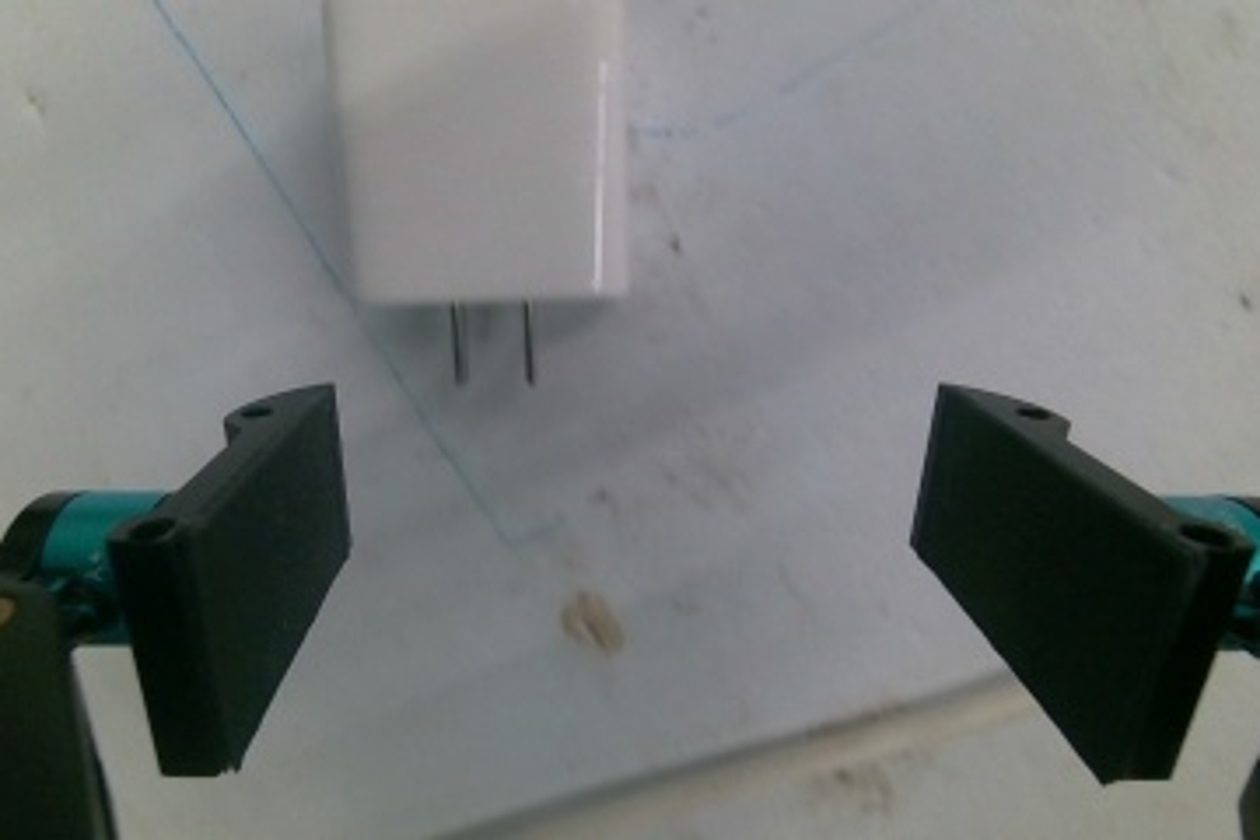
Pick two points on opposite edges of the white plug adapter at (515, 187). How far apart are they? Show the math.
True size ≈ 4.2 cm
Edges: (348, 192), (625, 185)
Apparent size = √((625 - 348)² + (192 - 185)²) = 277 px
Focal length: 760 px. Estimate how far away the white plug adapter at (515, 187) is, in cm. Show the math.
Distance = focal length · true size / apparent size = 760 · 4.2 / 277 = 11.5 cm
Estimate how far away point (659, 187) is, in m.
0.143
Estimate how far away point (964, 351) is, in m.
0.145
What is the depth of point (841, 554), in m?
0.156
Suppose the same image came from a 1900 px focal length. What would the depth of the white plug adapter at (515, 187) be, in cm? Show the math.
Distance = focal length · true size / apparent size = 1900 · 4.2 / 277 = 28.8 cm
